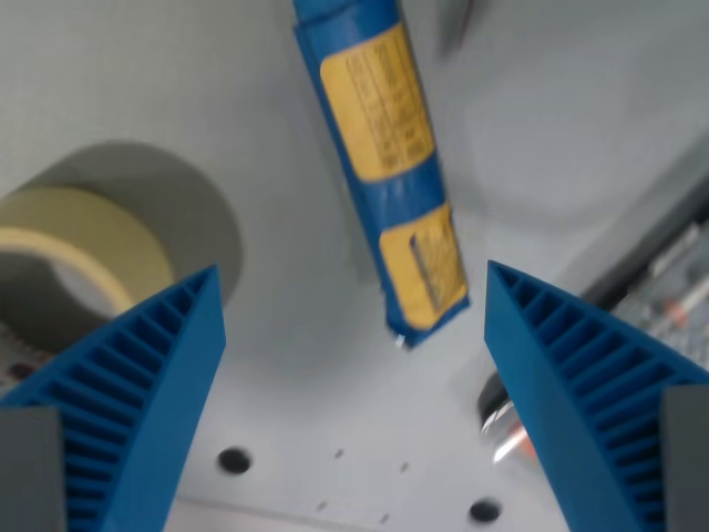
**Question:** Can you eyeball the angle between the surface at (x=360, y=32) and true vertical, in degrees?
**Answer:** roughly 88°

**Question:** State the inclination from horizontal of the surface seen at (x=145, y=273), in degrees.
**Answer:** roughly 90°

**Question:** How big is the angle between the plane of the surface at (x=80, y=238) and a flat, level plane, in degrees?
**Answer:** roughly 90°

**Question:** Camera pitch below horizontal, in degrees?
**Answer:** roughly 66°

